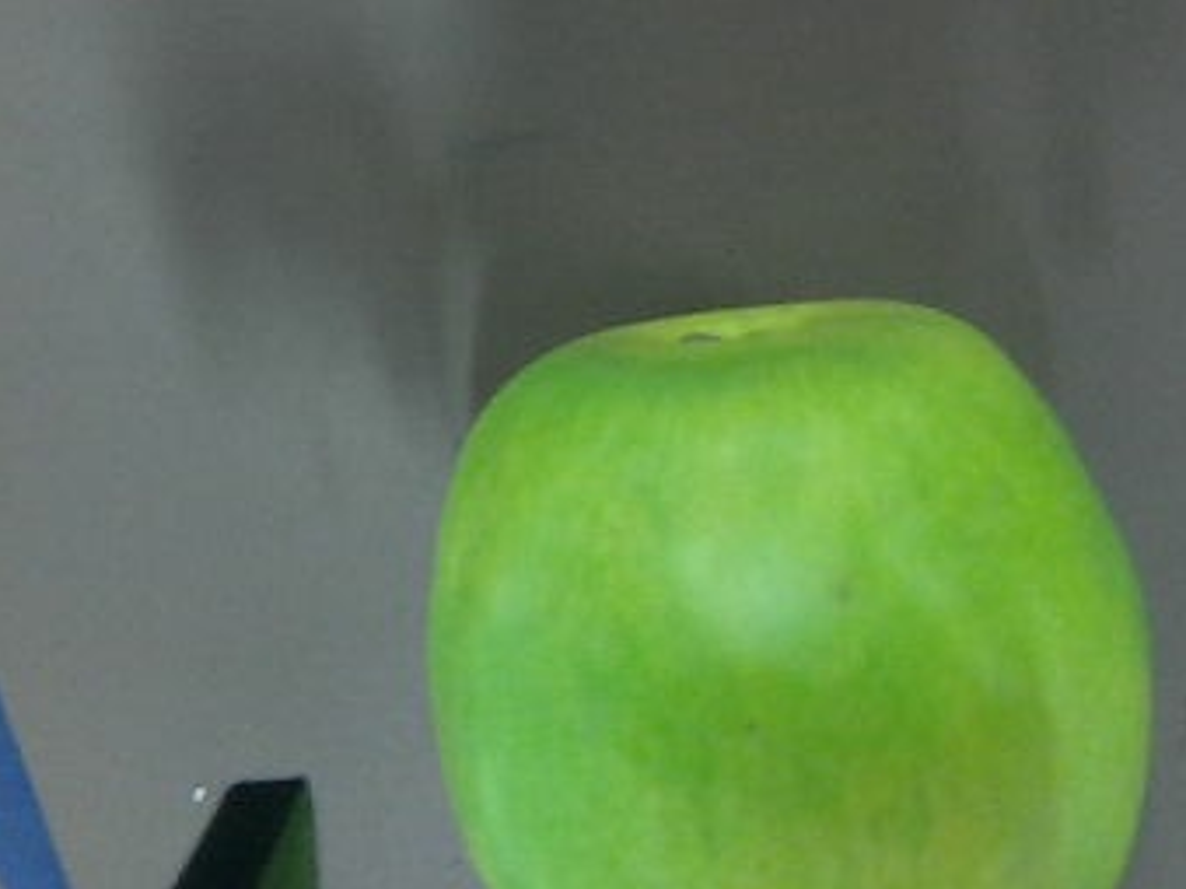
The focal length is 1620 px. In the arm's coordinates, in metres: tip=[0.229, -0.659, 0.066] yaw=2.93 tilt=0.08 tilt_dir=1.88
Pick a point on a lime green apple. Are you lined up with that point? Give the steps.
Lime green apple: pixel (792, 621)
Where the gripper would land: (799, 807)
Offset right in the picture: about 0.000 m
Offset up in the picture: about 0.018 m
Picture right, in the arm's axes = (cos(yaw), sin(yaw)) = (cos(2.93), sin(2.93)) = (-0.978, 0.210)
Picture up, in the arm's axes = (-sin(yaw), cos(yaw)) = (-0.210, -0.978)
Move = offset right * picture right + offset up * picture up = 0.000 * (-0.978, 0.210) + 0.018 * (-0.210, -0.978) = (-0.004, -0.018) m
Goal = tip + move = (0.229, -0.659) + (-0.004, -0.018) = (0.225, -0.677) m
Distance to move = sqrt((-0.004)^2 + (-0.018)^2) = 0.018 m
Lined up (within 0.02 m)? 0.018 < 0.02, so yes
